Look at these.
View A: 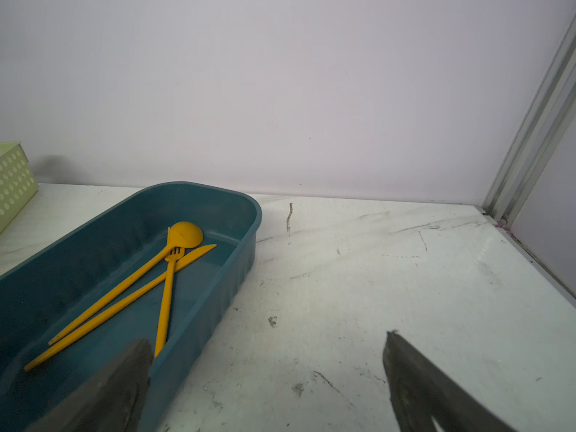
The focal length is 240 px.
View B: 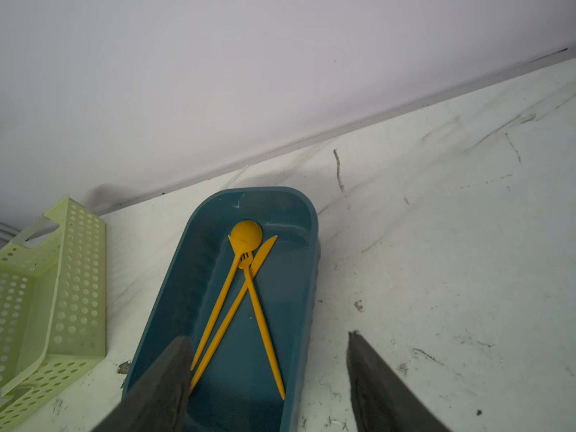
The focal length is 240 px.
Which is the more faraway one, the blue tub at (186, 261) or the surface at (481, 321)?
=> the blue tub at (186, 261)
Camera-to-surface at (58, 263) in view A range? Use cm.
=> around 20.0 centimeters
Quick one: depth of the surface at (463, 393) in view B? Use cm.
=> around 19.7 centimeters
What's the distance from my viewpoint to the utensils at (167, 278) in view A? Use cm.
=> around 24.6 centimeters
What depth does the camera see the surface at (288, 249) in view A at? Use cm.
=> around 30.5 centimeters
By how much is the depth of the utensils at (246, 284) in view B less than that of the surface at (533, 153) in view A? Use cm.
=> 7.3 centimeters
